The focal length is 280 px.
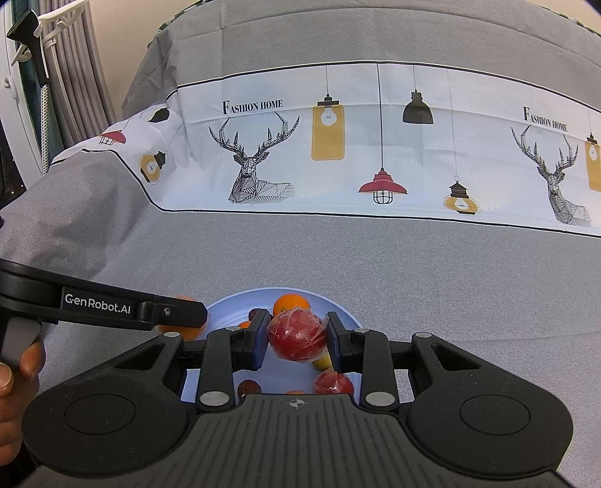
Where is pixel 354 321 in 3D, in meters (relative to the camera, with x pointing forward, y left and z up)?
(0.252, -0.052, -0.066)

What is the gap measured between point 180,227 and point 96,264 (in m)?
0.168

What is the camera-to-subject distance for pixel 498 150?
0.402 meters

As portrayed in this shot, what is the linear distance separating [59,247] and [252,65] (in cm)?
48.9

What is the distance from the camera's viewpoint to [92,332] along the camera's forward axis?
0.975 feet

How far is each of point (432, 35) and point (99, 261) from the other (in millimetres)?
730

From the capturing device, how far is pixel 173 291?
34.7 centimetres

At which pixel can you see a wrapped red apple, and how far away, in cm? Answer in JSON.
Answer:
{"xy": [297, 335], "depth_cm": 12.5}

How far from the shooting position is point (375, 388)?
0.061 meters

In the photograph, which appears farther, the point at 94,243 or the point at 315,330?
the point at 94,243

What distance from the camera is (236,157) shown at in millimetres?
548

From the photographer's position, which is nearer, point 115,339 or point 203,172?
point 115,339

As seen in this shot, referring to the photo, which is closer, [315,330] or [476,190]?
[315,330]

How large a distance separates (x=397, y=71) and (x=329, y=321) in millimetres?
498

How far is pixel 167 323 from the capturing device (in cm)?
15.7

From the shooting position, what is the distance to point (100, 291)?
0.106 m

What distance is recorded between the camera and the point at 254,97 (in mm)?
508

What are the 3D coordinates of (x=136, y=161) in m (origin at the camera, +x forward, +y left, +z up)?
(0.455, 0.309, 0.171)
